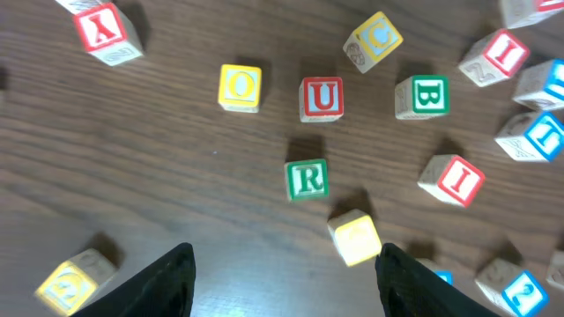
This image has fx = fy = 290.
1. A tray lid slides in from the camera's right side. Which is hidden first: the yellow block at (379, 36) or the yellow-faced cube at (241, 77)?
the yellow block
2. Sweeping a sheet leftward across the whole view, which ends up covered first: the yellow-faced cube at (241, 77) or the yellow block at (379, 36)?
the yellow block
